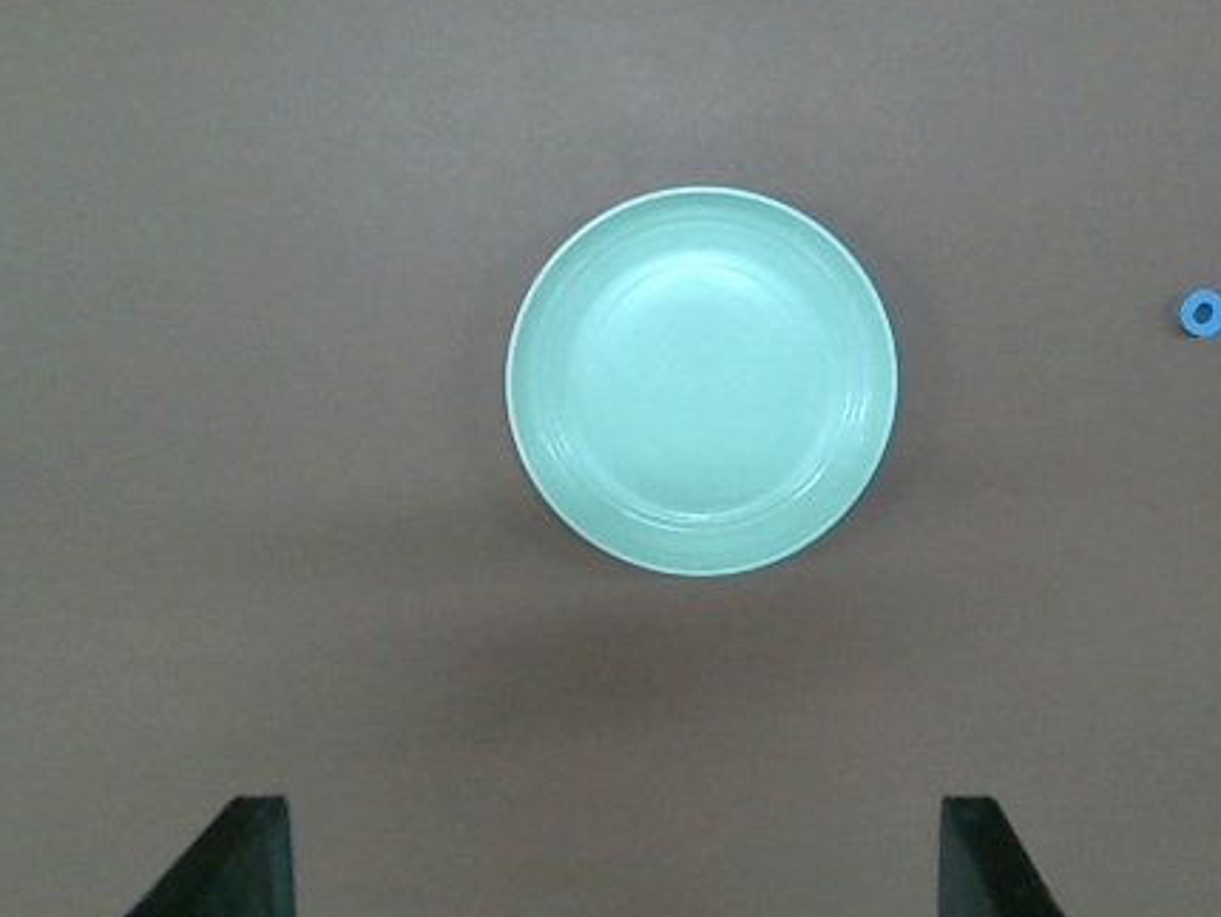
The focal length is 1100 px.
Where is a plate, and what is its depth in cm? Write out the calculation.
Pixel: (699, 350)
Edge pixels: (506, 381), (895, 381)
Size in the image = 895 - 506 = 389 px
Actual size: about 19.7 cm
Distance from the camera = focal length * actual size / size in the image = 1100 * 19.7 / 389 = 55.7 cm
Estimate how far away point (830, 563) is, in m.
0.598
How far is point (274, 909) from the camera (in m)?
0.144
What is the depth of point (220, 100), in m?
0.550
